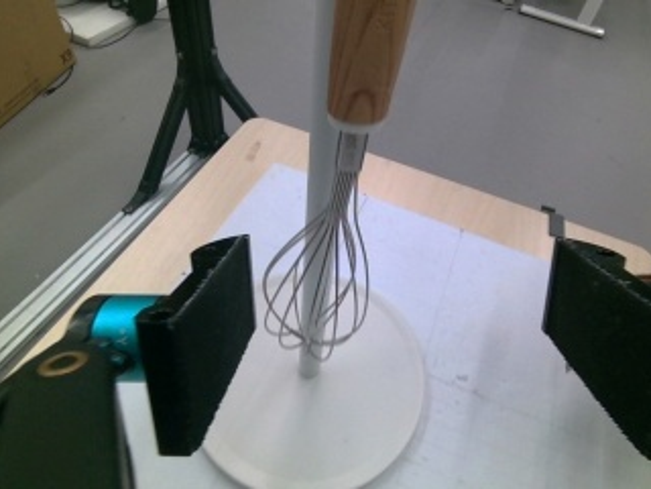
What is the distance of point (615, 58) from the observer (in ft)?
7.354

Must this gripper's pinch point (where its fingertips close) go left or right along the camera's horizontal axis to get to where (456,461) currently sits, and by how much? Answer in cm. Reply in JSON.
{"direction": "right", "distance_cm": 9.2}

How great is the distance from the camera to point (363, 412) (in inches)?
14.60

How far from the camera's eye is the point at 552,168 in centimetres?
161.0

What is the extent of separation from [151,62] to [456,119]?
1.234m

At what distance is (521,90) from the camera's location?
75.79 inches

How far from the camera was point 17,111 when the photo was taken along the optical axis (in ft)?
4.997

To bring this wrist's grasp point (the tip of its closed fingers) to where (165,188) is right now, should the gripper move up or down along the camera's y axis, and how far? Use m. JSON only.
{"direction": "up", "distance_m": 0.176}

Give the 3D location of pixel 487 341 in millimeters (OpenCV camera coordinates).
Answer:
(164, 98, 434)

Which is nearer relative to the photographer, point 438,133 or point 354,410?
point 354,410

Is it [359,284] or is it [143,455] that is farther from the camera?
[359,284]

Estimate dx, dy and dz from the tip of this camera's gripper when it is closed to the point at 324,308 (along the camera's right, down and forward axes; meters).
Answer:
(-0.018, 0.037, 0.196)

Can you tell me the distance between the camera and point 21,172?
4.489ft

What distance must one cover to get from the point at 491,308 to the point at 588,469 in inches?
6.56

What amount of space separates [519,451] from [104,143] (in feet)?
4.916

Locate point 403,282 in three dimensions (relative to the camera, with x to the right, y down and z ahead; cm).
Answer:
(8.5, 4.0, 47.0)

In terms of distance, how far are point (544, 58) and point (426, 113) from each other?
35.84 inches

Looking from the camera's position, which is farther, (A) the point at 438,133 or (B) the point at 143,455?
(A) the point at 438,133

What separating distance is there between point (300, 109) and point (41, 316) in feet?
3.537

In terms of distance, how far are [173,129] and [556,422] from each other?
118.8 centimetres

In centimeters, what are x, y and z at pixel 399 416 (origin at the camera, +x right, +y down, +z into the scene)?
(6.4, 14.6, 37.0)

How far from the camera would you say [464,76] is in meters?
1.947

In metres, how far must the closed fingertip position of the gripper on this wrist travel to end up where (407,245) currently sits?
0.399

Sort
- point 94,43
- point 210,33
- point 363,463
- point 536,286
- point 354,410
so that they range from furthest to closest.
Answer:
point 94,43 > point 210,33 > point 536,286 > point 354,410 > point 363,463

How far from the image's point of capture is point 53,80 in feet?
5.382

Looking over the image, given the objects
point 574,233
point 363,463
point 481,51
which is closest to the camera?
point 363,463

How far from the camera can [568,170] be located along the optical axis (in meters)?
1.613
